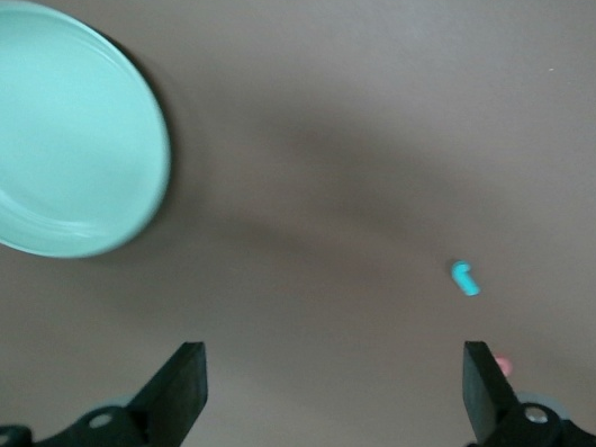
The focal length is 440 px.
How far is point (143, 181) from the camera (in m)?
0.365
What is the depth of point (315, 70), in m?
0.348
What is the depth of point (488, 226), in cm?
38.4
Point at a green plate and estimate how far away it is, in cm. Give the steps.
Location: (83, 131)
Edge pixels: (84, 25), (84, 256)
Span in the image = 256 - 25 = 231 px
Actual span ≈ 18.9 cm
Depth = focal length × actual span / span in the image = 440 × 18.9 / 231 = 36.0 cm
